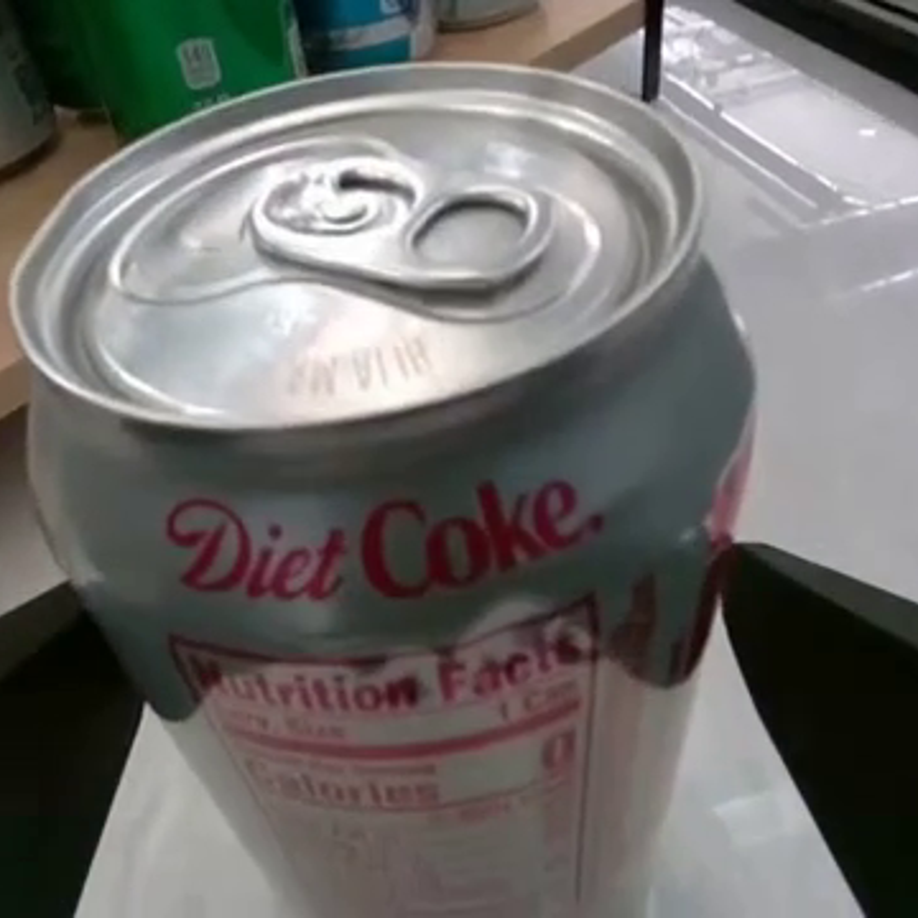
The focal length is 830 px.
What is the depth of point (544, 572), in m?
0.064
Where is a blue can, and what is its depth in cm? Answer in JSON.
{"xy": [350, 42], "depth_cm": 28.0}
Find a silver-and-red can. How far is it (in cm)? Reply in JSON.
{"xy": [383, 383], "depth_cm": 6.0}
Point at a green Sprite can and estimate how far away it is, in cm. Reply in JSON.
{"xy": [192, 52], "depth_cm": 23.0}
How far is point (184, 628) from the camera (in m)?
0.068
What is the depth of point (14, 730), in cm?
7.0
